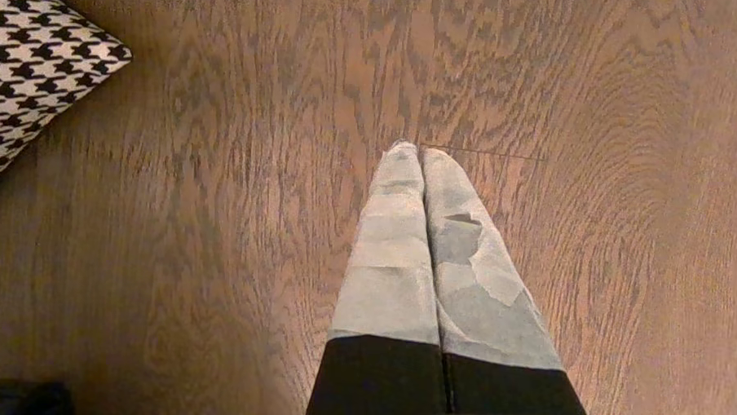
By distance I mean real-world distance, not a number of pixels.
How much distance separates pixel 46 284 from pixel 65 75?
0.233 metres

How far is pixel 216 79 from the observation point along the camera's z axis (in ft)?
1.676

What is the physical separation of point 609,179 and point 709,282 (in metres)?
0.162

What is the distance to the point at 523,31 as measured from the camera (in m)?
0.506

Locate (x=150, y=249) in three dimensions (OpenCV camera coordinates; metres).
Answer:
(-0.224, 0.042, 0.539)

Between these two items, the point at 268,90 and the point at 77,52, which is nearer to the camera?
the point at 77,52

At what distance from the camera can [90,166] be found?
52.4 centimetres

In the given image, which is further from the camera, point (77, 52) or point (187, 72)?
point (187, 72)

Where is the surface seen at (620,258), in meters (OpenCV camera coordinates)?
(0.265, 0.053, 0.551)

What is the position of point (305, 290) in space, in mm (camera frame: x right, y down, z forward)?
(-66, 86, 548)

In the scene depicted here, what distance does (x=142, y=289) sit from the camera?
21.50 inches

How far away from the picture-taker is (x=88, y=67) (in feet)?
1.457

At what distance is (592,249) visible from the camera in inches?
21.59

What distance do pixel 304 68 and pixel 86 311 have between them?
340 millimetres

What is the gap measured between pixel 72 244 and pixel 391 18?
396 millimetres

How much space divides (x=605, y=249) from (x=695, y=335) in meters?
0.144

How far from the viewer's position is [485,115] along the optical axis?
1.708ft

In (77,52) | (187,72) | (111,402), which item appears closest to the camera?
(77,52)

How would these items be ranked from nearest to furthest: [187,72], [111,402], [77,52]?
[77,52]
[187,72]
[111,402]

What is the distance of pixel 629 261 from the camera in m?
0.552

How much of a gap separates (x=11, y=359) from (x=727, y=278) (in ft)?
2.522

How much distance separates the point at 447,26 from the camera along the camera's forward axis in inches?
19.87

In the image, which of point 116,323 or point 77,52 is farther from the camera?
point 116,323
